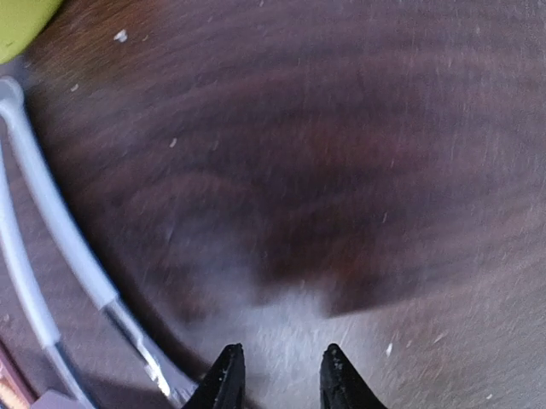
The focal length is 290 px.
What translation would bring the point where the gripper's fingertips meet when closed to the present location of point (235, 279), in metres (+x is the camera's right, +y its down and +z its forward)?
(-0.018, -0.025, 0.016)

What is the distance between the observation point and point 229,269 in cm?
10.8

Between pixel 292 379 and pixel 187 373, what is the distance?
0.172 ft

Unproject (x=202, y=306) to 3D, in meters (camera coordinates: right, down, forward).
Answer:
(-0.031, 0.043, 0.112)

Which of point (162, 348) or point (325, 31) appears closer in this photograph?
point (325, 31)

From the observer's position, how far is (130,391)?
13.3 centimetres

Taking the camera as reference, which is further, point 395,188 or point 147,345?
point 147,345

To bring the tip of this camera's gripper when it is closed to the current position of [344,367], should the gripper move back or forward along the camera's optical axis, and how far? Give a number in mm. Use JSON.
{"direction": "back", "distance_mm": 20}

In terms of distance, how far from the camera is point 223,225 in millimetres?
105

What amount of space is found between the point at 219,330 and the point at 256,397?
44mm

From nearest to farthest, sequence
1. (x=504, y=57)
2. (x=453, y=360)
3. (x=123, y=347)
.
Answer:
(x=504, y=57)
(x=453, y=360)
(x=123, y=347)

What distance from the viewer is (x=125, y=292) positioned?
11.7cm

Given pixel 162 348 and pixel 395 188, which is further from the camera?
pixel 162 348

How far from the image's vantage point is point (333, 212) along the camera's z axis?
3.89 inches

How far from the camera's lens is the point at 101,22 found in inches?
3.78

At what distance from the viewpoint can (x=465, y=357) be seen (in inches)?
4.04

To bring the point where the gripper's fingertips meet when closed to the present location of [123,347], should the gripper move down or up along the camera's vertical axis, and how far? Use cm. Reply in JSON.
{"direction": "down", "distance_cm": 2.2}

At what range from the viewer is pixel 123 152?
105 millimetres

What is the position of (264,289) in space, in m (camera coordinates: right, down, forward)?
(-0.005, 0.033, 0.107)

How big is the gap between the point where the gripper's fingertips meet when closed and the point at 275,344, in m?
0.020

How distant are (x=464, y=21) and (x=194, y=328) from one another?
0.551 ft

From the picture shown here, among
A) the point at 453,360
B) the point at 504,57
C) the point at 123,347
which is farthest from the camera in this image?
the point at 123,347

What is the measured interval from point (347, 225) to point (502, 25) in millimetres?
105

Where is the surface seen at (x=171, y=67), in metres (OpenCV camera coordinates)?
(-0.040, -0.051, 0.096)

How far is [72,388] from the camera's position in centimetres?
14.5

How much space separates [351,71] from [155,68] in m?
0.073

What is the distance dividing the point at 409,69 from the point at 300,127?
0.044 metres
